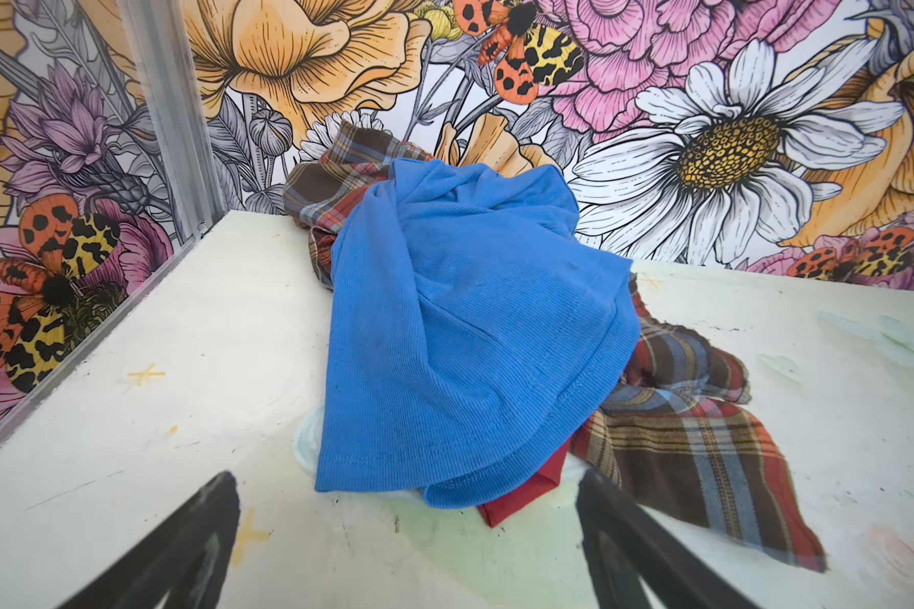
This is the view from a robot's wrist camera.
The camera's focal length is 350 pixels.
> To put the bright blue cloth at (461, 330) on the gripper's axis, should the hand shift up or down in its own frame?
Move the gripper down.
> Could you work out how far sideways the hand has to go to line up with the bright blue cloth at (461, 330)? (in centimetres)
Something like 3.3 cm right.
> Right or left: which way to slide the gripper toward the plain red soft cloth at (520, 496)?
Looks like right.
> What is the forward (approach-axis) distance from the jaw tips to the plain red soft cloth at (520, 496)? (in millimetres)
The plain red soft cloth at (520, 496): 68 mm.
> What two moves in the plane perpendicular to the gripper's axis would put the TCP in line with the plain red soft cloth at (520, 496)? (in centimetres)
It's 6.5 cm right and 9.8 cm down.
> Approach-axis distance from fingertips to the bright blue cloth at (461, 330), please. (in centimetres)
Still 11.2 cm.
